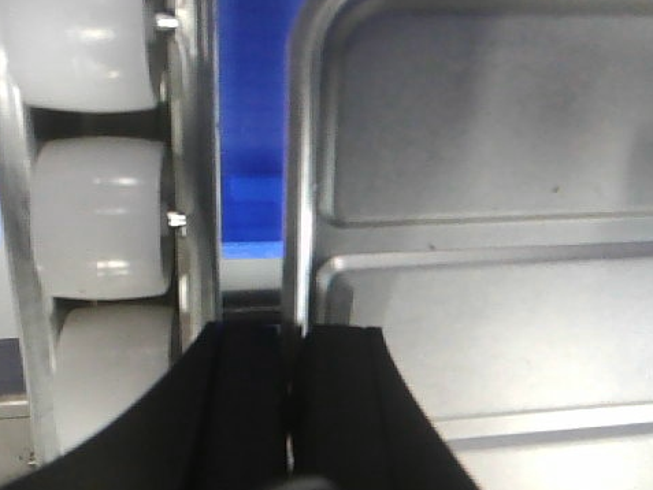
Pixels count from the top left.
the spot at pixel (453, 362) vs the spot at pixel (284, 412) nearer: The spot at pixel (284, 412)
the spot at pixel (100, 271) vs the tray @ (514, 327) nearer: The spot at pixel (100, 271)
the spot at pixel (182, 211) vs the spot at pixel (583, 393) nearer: The spot at pixel (182, 211)
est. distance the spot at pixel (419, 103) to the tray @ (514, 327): 6.6 cm
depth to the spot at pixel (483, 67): 11.9 cm
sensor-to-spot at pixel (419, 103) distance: 11.8 cm
